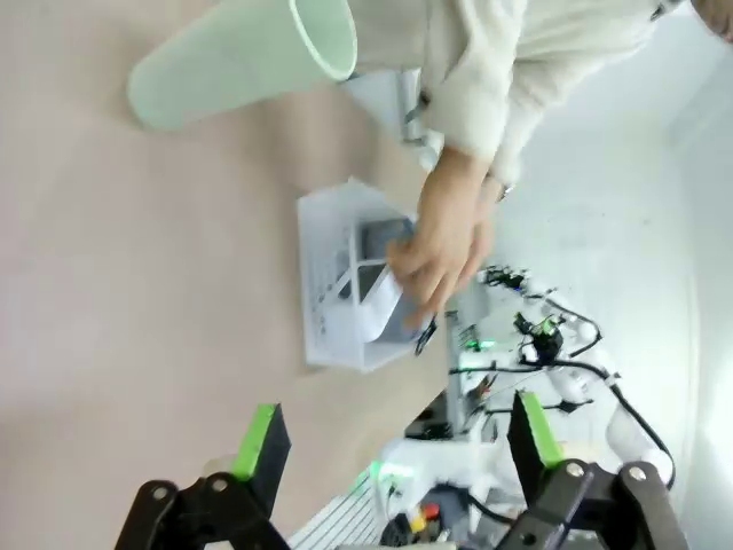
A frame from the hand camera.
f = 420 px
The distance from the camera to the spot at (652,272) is 110.6 in.
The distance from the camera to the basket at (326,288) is 18.0 in.
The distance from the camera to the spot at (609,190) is 116.2 in.
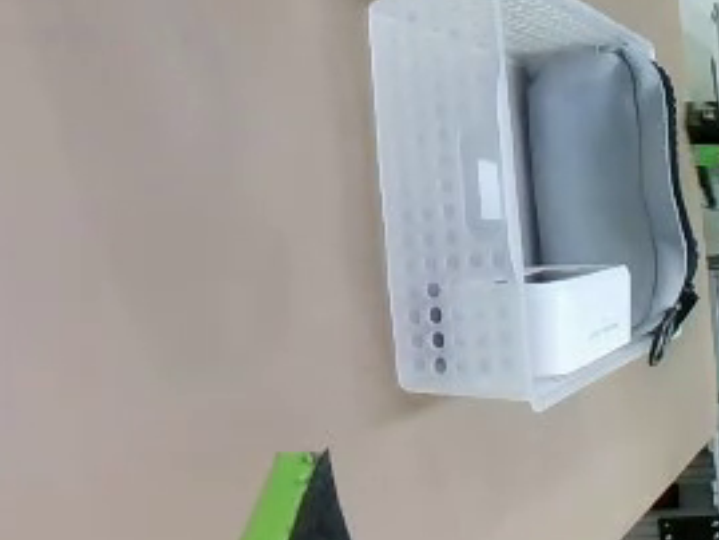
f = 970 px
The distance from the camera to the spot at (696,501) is 76.7 in.
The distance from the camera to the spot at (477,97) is 17.0 in.
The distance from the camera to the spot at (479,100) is 17.0 in.
